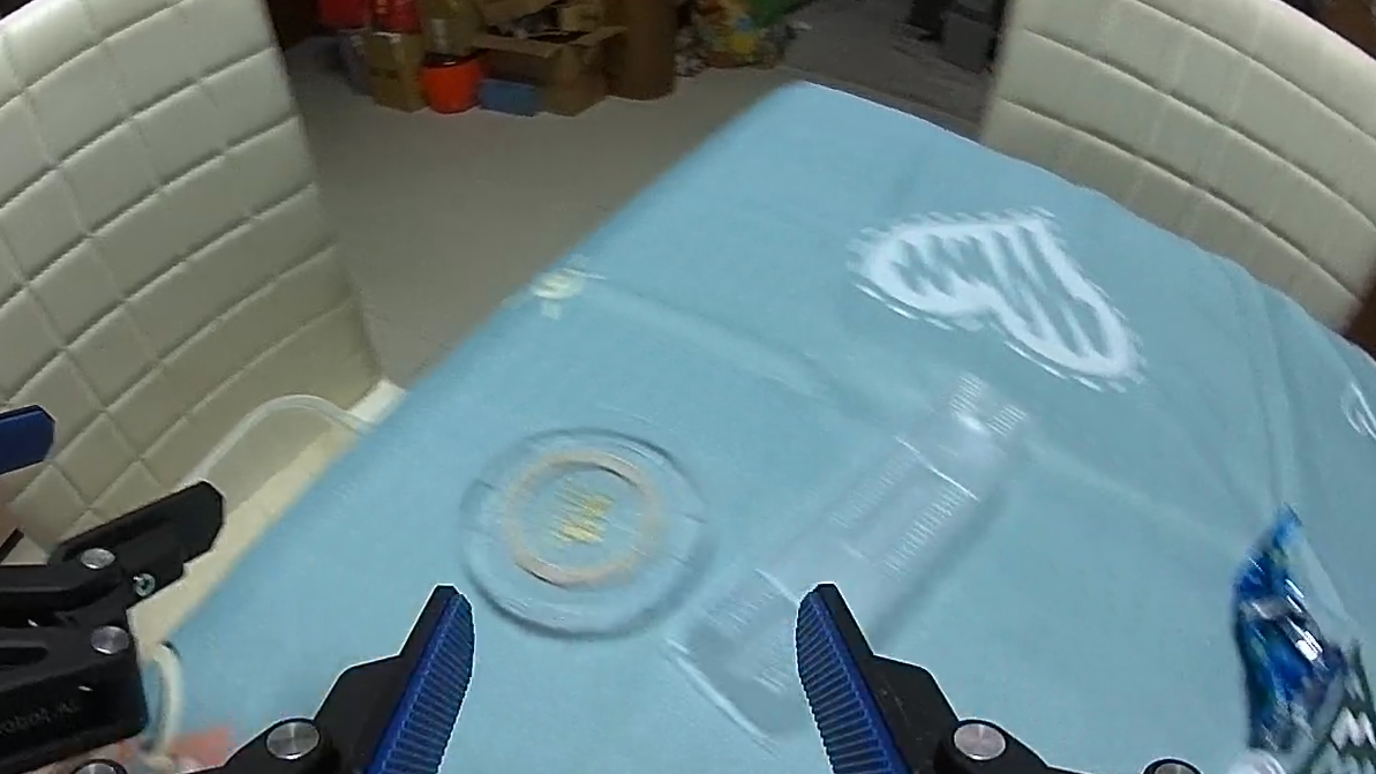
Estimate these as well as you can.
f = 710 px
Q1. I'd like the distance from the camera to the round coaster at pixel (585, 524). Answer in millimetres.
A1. About 256 millimetres.

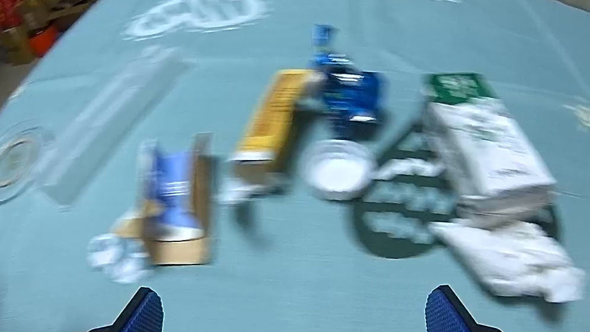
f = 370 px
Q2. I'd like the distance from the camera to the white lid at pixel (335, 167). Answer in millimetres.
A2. About 230 millimetres.

